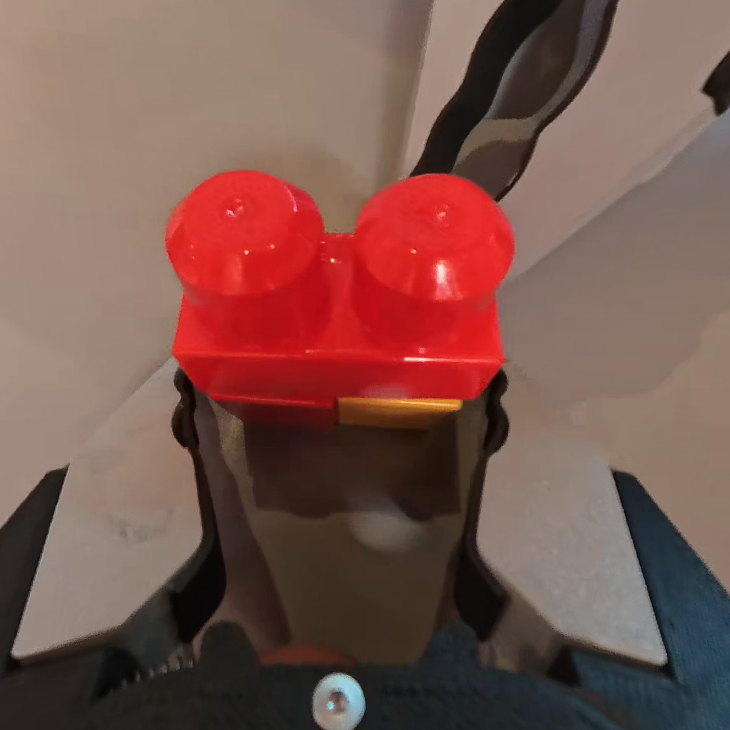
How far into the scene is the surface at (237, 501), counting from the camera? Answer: approx. 13.7 centimeters
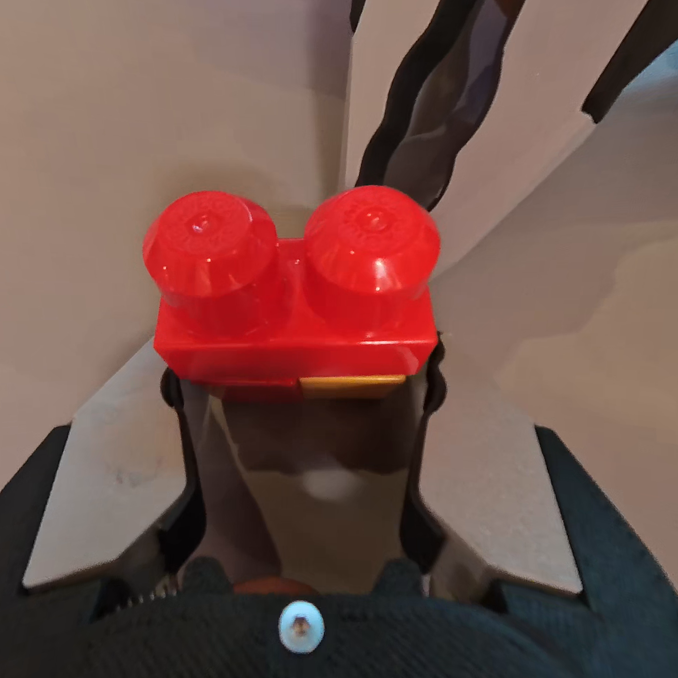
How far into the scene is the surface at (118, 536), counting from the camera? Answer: approx. 5.9 centimeters
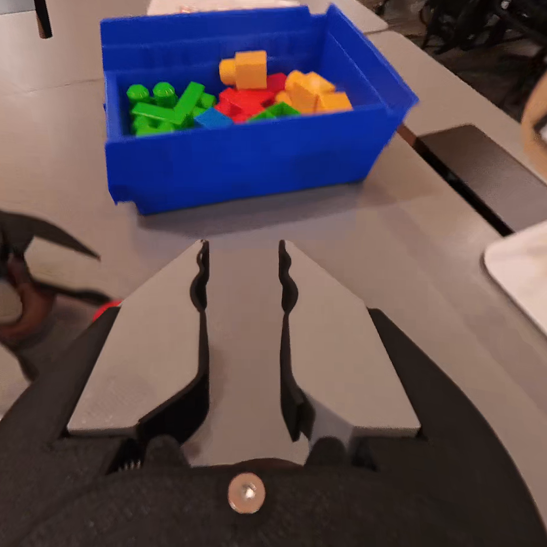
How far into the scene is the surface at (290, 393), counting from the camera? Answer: approx. 7.4 centimeters
